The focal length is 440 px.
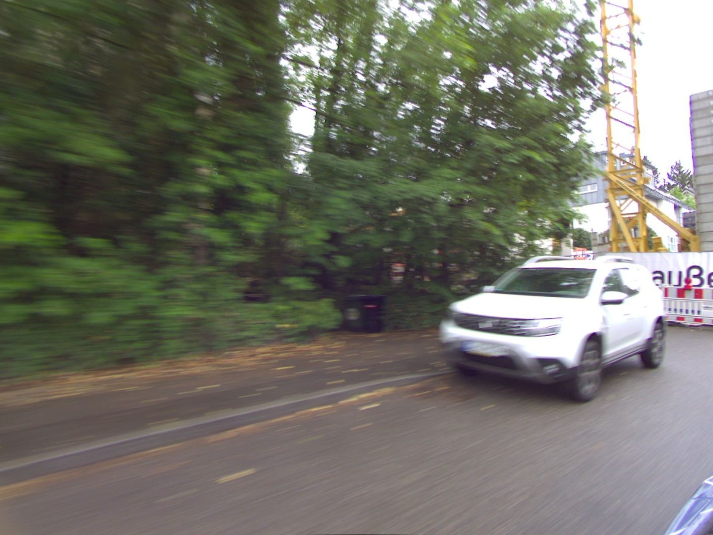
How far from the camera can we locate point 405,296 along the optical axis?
11.4 meters

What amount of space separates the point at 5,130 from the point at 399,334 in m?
7.11

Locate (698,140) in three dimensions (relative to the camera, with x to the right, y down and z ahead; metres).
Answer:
(10.39, -3.71, 13.25)

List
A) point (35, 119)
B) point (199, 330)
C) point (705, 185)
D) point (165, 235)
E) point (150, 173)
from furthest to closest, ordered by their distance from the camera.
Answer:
point (705, 185) > point (150, 173) > point (199, 330) > point (165, 235) > point (35, 119)

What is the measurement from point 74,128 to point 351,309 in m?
7.54

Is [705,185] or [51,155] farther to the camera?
[705,185]

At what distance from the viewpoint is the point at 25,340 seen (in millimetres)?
5533

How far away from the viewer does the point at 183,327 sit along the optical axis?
6792 mm

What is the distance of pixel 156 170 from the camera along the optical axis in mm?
8679

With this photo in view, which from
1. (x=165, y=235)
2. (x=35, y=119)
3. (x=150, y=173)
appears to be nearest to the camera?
(x=35, y=119)

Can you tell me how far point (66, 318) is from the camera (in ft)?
19.9

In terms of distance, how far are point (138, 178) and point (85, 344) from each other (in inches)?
114

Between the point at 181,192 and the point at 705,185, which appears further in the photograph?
the point at 705,185

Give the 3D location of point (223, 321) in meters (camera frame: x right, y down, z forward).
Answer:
(-2.14, 0.84, 7.15)

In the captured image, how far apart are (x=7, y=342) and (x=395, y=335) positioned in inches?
250

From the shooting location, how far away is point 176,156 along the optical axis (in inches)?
253

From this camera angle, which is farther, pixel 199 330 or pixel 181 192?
pixel 199 330

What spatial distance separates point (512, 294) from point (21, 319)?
6335mm

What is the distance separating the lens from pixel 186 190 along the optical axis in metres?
6.60

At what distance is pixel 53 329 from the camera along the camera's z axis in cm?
581

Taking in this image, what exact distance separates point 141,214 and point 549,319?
655 centimetres

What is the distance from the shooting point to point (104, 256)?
6.03m

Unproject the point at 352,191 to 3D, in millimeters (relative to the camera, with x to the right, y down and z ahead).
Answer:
(-71, -1489, 8935)
